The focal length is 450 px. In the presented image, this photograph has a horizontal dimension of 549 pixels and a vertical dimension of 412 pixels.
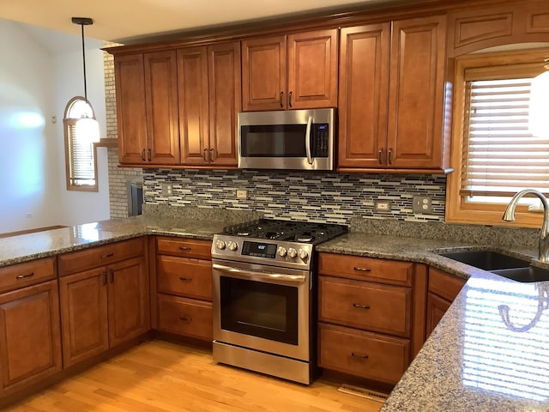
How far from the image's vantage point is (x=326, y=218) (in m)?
3.36

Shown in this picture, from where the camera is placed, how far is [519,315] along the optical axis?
1545 mm

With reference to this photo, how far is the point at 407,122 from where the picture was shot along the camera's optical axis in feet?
9.06

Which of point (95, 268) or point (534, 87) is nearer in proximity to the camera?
point (534, 87)

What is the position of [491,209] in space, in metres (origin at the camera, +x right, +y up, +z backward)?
(1.39, -0.02, -2.88)

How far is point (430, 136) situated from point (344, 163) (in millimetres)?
557

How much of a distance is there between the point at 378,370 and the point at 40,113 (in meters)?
8.06

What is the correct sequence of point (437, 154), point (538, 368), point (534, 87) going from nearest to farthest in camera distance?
1. point (538, 368)
2. point (534, 87)
3. point (437, 154)

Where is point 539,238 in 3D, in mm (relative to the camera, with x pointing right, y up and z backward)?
(1382, -167, -2338)

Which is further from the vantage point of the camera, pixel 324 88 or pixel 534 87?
pixel 324 88

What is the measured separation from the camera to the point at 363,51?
283 cm

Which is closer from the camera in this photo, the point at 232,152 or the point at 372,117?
the point at 372,117

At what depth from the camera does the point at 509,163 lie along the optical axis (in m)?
2.83

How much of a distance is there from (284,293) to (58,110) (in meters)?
7.40

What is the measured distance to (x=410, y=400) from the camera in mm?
990

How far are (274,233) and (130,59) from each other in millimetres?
1939

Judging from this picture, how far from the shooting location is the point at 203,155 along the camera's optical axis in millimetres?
3490

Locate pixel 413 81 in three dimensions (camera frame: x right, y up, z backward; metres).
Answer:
(0.84, 0.75, -2.72)

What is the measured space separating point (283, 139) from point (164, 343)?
6.04ft

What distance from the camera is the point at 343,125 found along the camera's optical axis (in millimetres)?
2930

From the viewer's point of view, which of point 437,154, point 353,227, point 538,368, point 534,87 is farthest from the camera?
point 353,227

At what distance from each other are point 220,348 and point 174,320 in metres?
0.49

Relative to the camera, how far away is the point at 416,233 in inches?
120
